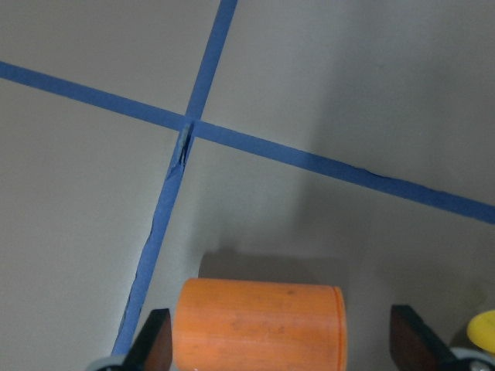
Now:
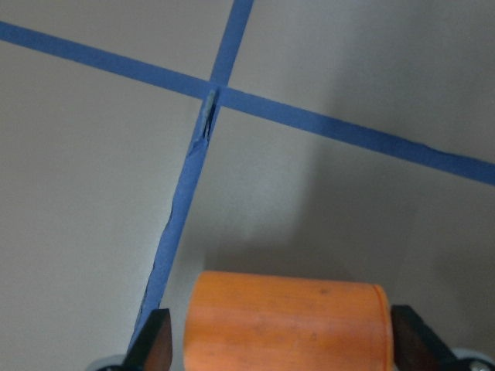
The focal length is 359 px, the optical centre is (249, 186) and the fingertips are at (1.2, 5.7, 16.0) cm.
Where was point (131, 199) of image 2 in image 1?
[116, 216]
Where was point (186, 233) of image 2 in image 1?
[165, 246]
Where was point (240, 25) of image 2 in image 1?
[212, 69]
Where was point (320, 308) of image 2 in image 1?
[287, 306]
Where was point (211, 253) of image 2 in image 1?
[187, 263]
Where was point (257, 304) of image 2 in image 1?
[234, 304]
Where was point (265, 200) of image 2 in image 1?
[233, 217]
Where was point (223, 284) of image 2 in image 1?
[206, 288]
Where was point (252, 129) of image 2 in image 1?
[222, 156]
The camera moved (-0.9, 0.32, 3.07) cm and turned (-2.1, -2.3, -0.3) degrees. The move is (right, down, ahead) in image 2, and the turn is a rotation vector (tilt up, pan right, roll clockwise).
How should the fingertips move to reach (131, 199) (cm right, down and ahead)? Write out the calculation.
In image 1: (116, 216)
Lens distortion: small
Without the rotation = (116, 216) rotated by (2.1, 2.3, 0.3) degrees = (132, 202)
Disparity in y = 202 − 199 = 3 px, too small to triangulate
Depth ≈ 19.0 cm
Right of the camera = (x − centre x) × depth / focal length = (131 − 249) × 19.0 / 359 = -6.2 cm
Down from the camera = (y − centre y) × depth / focal length = (199 − 186) × 19.0 / 359 = 0.7 cm
From the fingertips = (right, down, depth) − fingertips = (-6.2, 0.7, 19.0) − (1.2, 5.7, 16.0) = (-7.4, -5.0, 3.0) cm
Would the fingertips close on that exact spot? no
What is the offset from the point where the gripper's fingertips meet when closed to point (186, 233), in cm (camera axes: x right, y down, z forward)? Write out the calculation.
In image 1: (165, 246)
Lens distortion: small
Without the rotation = (165, 246) rotated by (2.1, 2.3, 0.3) degrees = (180, 232)
Disparity in x = 180 − 186 = -6 px, too small to triangulate
Depth ≈ 18.7 cm
Right of the camera = (x − centre x) × depth / focal length = (186 − 249) × 18.7 / 359 = -3.3 cm
Down from the camera = (y − centre y) × depth / focal length = (233 − 186) × 18.7 / 359 = 2.4 cm
From the fingertips = (right, down, depth) − fingertips = (-3.3, 2.4, 18.7) − (1.2, 5.7, 16.0) = (-4.5, -3.3, 2.7) cm
Would the fingertips close on that exact spot? no
